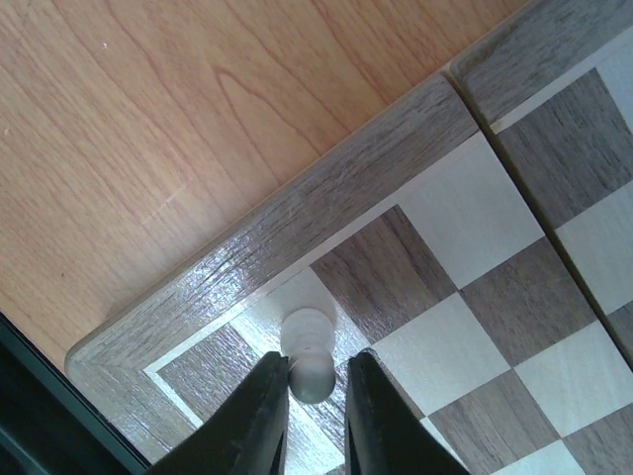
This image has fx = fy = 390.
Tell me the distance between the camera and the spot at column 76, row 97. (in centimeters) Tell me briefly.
Estimated at 12.4 cm.
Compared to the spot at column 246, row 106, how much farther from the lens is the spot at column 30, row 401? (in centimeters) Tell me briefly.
Roughly 5.1 cm.
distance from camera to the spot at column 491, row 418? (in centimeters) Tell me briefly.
I'd estimate 11.9 cm.
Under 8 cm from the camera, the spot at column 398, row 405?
Yes
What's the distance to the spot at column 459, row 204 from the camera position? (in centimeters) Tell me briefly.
I'd say 10.3 cm.
